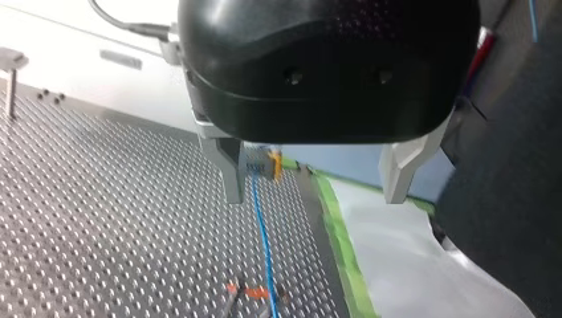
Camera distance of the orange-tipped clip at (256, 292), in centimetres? 50.3 centimeters.
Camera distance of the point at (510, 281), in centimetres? 78.6 centimeters.
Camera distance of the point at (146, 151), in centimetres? 72.4 centimeters.
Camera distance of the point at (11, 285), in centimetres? 39.0 centimeters.
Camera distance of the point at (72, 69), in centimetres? 116.9 centimeters.
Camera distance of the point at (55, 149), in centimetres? 62.9 centimeters.
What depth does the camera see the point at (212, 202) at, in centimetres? 65.2 centimeters.
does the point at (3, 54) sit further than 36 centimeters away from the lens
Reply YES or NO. YES.
